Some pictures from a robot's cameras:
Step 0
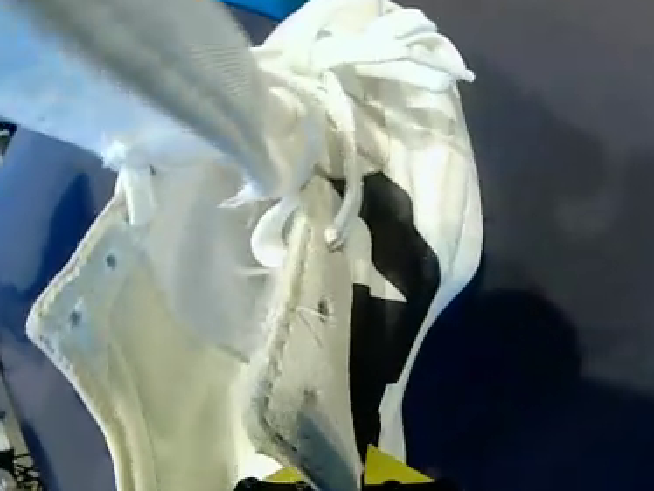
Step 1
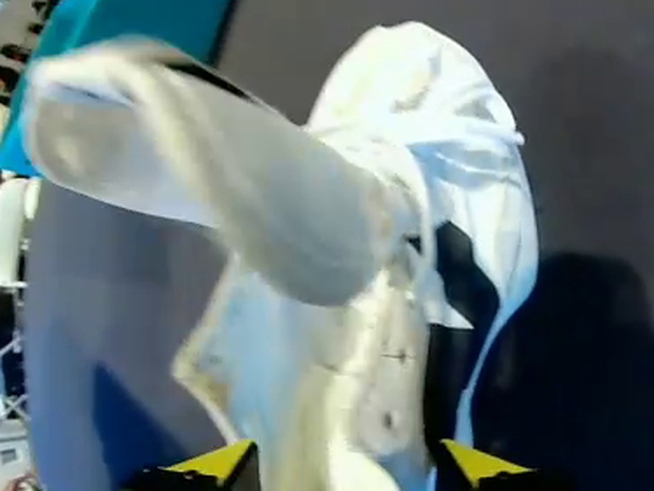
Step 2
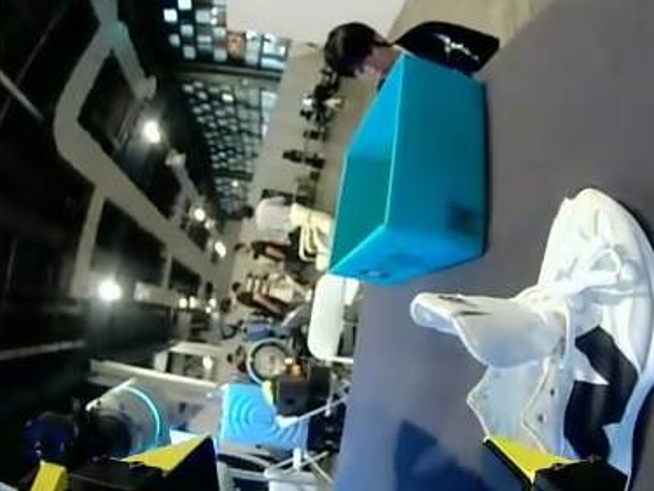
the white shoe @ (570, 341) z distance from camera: 17.8 cm
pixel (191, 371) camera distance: 600.1 cm
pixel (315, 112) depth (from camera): 642.7 cm
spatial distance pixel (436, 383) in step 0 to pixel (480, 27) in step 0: 24.5 cm
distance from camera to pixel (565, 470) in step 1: 13.0 cm
